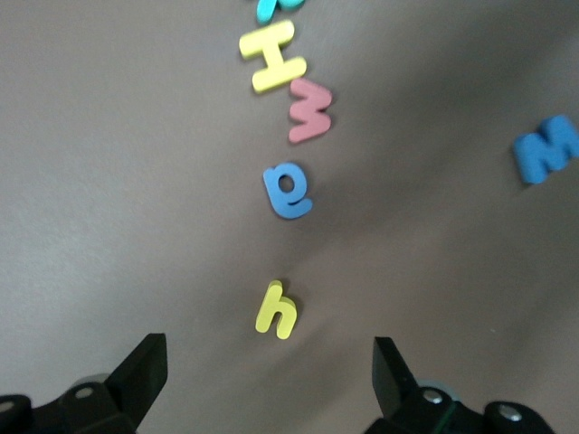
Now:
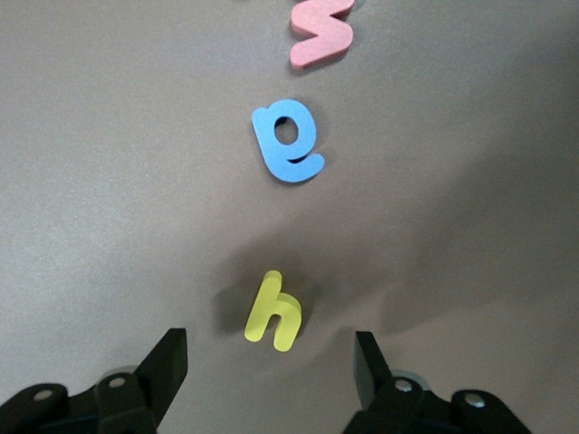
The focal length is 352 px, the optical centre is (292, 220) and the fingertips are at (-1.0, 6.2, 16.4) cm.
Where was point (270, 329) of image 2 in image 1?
[274, 322]
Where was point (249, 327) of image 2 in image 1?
[258, 322]
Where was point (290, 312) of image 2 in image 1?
[289, 310]
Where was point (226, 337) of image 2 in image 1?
[240, 330]
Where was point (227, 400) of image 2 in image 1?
[239, 380]
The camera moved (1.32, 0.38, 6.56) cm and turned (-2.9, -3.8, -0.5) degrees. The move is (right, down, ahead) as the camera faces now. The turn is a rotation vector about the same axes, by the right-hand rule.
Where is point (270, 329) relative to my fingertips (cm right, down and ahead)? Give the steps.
Match in image 1: (274, 322)
Lens distortion: small
With the camera's turn undone = (274, 322) rotated by (2.9, 3.8, 0.5) degrees = (297, 303)
Disparity in x = 297 − 270 = 27 px
Pixels from centre = 297 − 292 = 5 px
Depth = (focal length × move right − pixels from centre × move ahead) ÷ disparity = (352 × 1.32 − 5 × 6.56) ÷ 27 = (464.64 − 32.8) ÷ 27 = 431.84 ÷ 27 = 16.0 cm
Right of the camera = (x − centre x) × depth ÷ focal length = (270 − 292) × 16.0 ÷ 352 = -1.0 cm
Down from the camera = (y − centre y) × depth ÷ focal length = (329 − 220) × 16.0 ÷ 352 = 5.0 cm
From the fingertips = (right, down, depth) − fingertips = (-1.0, 5.0, 16.0) − (-1.0, 6.2, 16.4) = (0.0, -1.2, -0.4) cm
Would the fingertips close on that exact spot? maybe
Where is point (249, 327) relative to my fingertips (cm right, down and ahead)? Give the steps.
Match in image 1: (258, 322)
Lens distortion: small
With the camera's turn undone = (258, 322) rotated by (2.9, 3.8, 0.5) degrees = (281, 302)
Disparity in x = 281 − 249 = 32 px
Pixels from centre = 281 − 292 = -11 px
Depth = (focal length × move right − pixels from centre × move ahead) ÷ disparity = (352 × 1.32 − (-11) × 6.56) ÷ 32 = (464.64 − (-72.16)) ÷ 32 = 536.8 ÷ 32 = 16.8 cm
Right of the camera = (x − centre x) × depth ÷ focal length = (249 − 292) × 16.8 ÷ 352 = -2.1 cm
Down from the camera = (y − centre y) × depth ÷ focal length = (327 − 220) × 16.8 ÷ 352 = 5.1 cm
From the fingertips = (right, down, depth) − fingertips = (-2.1, 5.1, 16.8) − (-1.0, 6.2, 16.4) = (-1.1, -1.1, 0.4) cm
Would the fingertips close on that exact spot? maybe
